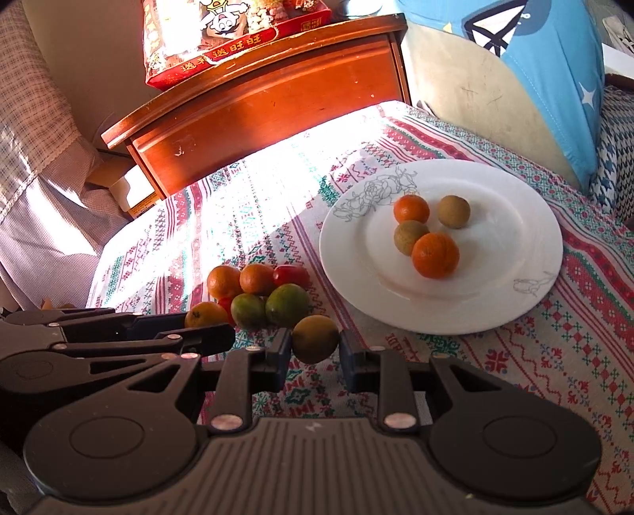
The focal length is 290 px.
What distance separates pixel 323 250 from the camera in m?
0.234

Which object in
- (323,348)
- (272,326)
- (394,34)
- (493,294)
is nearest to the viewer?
(323,348)

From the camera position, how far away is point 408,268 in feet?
0.683

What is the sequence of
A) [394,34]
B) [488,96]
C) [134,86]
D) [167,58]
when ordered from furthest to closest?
[134,86] > [167,58] > [394,34] > [488,96]

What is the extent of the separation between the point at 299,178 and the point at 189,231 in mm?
154

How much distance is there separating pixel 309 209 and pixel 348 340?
206mm

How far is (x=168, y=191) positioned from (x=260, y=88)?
21.5cm

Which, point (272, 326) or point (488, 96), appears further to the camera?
point (488, 96)

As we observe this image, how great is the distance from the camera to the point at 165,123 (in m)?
0.355

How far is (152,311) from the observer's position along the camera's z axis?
26.9cm

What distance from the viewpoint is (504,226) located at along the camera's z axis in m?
0.202

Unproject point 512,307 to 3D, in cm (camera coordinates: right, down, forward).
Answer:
(12.1, 2.5, 14.8)

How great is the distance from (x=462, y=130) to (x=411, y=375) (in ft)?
1.113

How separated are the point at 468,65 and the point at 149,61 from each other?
22.54 inches

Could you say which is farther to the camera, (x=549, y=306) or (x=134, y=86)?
(x=134, y=86)

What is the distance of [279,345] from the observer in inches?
4.34

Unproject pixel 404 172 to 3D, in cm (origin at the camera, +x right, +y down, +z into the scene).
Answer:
(9.3, -9.6, 28.0)

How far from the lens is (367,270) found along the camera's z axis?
0.216 m

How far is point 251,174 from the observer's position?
389 mm

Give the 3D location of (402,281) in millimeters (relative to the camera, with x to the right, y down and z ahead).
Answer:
(64, 10, 201)

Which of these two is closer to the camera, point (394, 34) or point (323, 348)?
point (323, 348)

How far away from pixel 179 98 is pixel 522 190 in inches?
16.53

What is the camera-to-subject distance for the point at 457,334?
151mm
